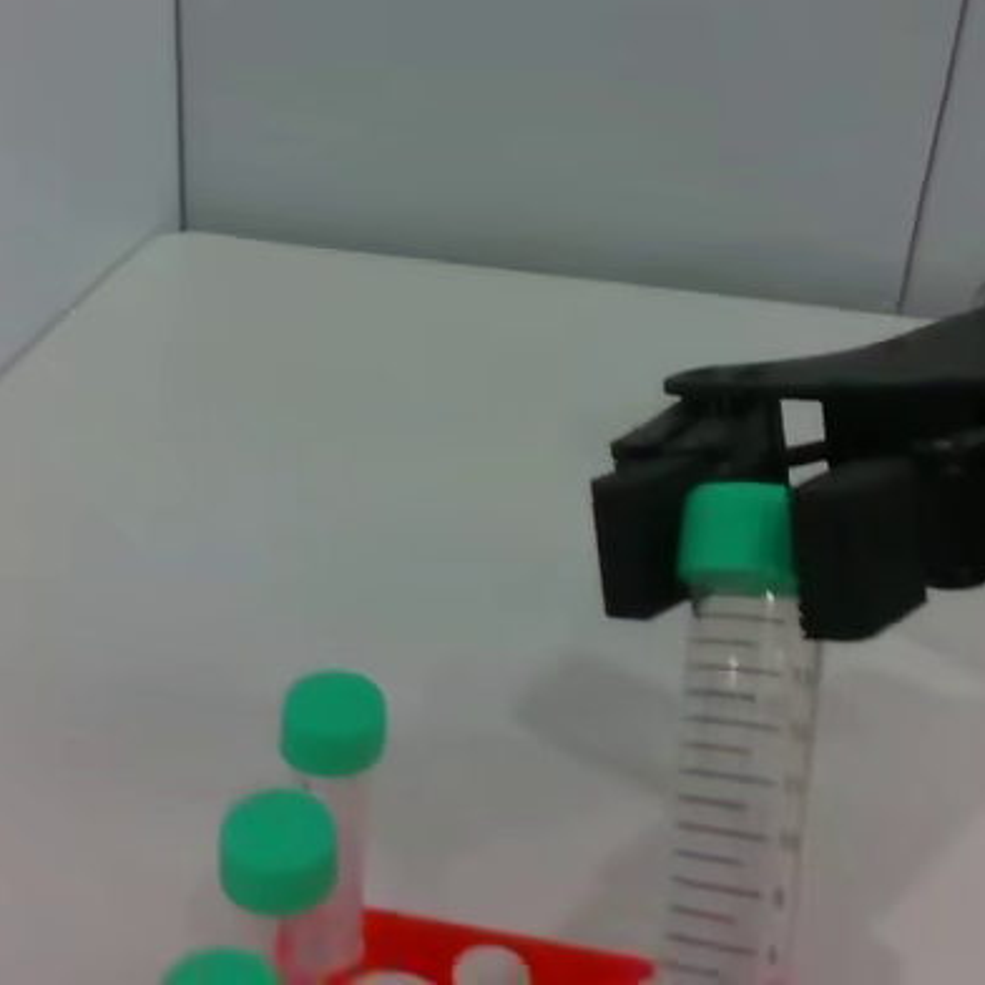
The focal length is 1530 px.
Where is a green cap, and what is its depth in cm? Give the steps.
Location: (332, 719)
Edges: (282, 723), (385, 723)
Apparent size = 385 - 282 = 103 px
Actual size ≈ 2.0 cm
Depth = focal length × actual size / apparent size = 1530 × 2.0 / 103 = 29.7 cm
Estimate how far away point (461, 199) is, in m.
0.782
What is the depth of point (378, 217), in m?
0.796
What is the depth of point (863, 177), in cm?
73.9
